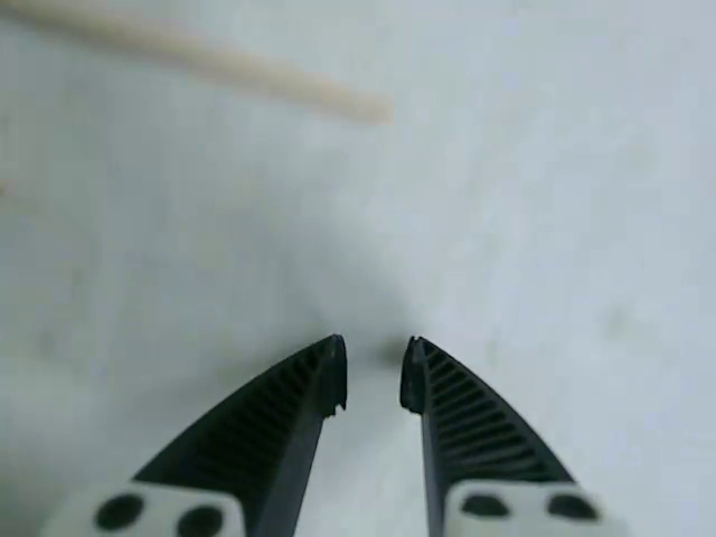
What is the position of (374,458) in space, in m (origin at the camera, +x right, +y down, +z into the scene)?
(0.001, 0.061, 0.163)

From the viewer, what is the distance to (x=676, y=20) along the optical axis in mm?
158

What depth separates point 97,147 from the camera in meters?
0.136

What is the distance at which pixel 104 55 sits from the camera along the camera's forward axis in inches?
5.25

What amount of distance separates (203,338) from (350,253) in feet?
0.163

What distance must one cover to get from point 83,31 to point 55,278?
0.216 ft

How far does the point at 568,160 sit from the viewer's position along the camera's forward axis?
0.158 metres

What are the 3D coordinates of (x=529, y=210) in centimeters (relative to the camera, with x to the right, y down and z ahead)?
(5.0, -1.8, 15.8)

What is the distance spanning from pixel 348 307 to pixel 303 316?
0.045 ft

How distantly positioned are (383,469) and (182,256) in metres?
0.092

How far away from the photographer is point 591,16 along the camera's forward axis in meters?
0.153

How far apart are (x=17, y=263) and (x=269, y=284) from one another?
67 mm

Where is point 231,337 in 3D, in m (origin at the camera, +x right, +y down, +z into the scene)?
(-0.041, 0.020, 0.148)

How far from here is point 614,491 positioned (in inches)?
7.11

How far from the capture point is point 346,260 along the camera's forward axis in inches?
5.91

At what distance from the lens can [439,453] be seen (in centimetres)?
9.0

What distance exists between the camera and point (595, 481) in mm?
178
